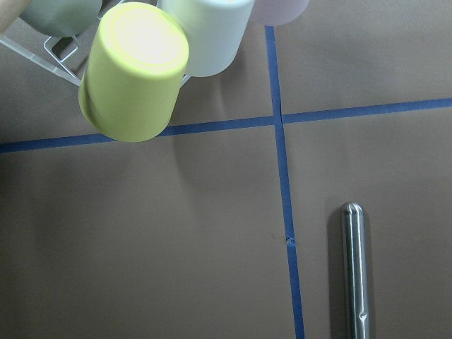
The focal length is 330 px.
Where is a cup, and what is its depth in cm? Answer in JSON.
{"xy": [138, 56], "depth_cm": 19.8}
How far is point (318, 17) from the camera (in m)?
0.356
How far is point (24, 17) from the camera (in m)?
0.253
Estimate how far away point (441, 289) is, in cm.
36.8
